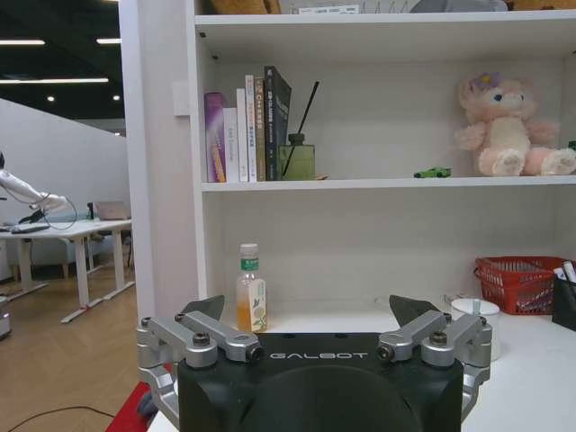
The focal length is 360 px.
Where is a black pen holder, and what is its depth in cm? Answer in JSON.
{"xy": [562, 319], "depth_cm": 81.3}
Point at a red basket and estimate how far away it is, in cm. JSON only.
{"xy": [517, 283], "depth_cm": 86.2}
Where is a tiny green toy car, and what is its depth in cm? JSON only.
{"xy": [436, 171], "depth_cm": 80.3}
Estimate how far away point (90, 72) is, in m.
5.035
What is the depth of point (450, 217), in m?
1.022
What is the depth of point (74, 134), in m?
4.660
